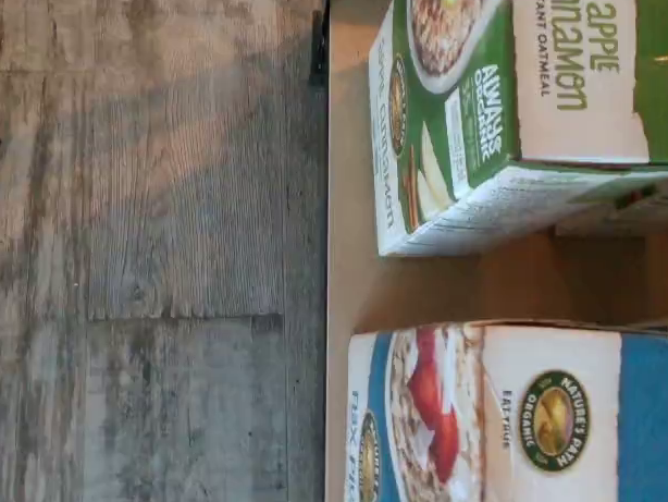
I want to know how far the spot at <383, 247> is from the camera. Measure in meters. about 0.372 m
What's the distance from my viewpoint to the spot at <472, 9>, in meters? about 0.220 m
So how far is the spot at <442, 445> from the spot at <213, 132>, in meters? about 0.327 m
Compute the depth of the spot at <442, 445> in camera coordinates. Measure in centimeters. about 21.2 cm
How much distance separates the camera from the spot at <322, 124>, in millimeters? about 485 mm
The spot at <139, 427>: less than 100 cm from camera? yes
